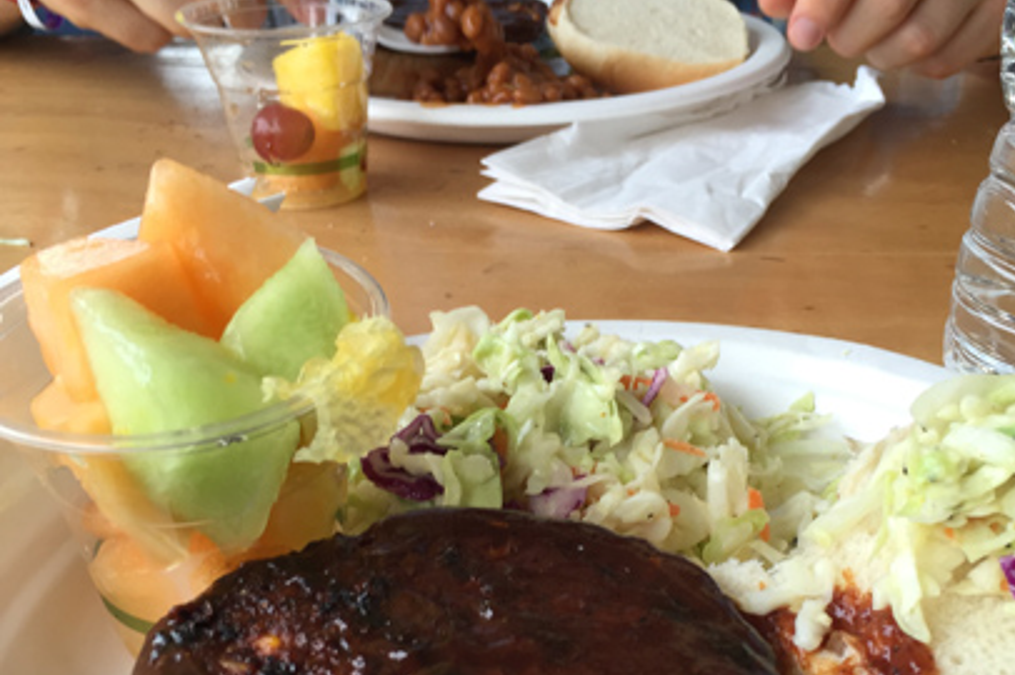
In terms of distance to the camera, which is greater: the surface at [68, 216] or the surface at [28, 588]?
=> the surface at [68, 216]
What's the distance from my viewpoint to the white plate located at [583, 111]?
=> 675 mm
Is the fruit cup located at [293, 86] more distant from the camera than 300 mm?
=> yes
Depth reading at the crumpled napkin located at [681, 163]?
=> 659 mm
